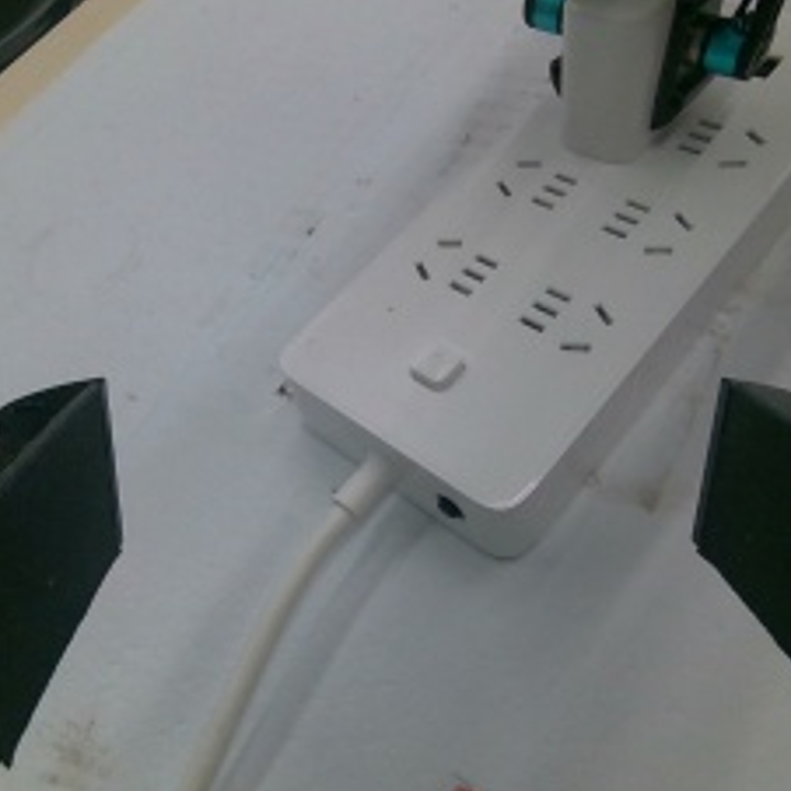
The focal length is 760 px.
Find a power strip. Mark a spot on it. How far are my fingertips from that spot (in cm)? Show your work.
Where the fingertips would meet: pixel (404, 463), depth: about 11.4 cm
Power strip: pixel (481, 365), depth: about 21.1 cm
Ahead = object depth - fingertip depth = 21.1 - 11.4 = 9.7 cm
Right of the fingertips: about 3.0 cm
Down from the fingertips: about -2.1 cm
Straight-line distance = sqrt(ahead^2 + right^2 + down^2) = sqrt(9.7^2 + 3.0^2 + (-2.1)^2) = 10.4 cm
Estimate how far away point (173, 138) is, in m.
0.357
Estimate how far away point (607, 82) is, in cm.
22.4
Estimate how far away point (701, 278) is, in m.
0.211
